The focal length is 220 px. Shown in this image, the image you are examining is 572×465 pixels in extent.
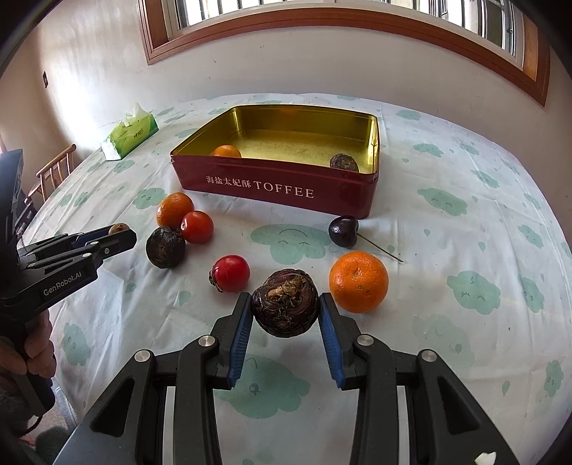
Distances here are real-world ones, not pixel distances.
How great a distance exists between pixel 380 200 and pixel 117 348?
0.976 ft

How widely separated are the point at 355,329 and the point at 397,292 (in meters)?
0.091

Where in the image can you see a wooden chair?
(54, 172)

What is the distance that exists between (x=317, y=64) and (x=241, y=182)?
579 mm

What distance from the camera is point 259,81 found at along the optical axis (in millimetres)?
604

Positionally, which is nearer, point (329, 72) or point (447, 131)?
point (447, 131)

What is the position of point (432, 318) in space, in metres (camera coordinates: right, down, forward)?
(0.115, 0.059, 0.137)

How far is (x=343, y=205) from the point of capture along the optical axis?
19.9 cm

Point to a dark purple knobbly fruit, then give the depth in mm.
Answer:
(285, 308), 105 mm

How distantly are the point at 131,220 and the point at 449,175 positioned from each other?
453 millimetres

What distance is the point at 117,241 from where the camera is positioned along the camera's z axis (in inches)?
5.87

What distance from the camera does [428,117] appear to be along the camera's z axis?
1.293ft

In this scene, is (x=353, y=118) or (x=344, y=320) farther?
(x=353, y=118)

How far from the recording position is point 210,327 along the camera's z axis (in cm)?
14.9

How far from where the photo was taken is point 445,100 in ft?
1.395

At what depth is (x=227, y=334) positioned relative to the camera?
3.19 inches

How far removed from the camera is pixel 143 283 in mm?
174

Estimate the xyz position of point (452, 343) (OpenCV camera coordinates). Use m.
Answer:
(0.129, 0.079, 0.121)

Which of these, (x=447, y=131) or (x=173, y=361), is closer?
(x=173, y=361)
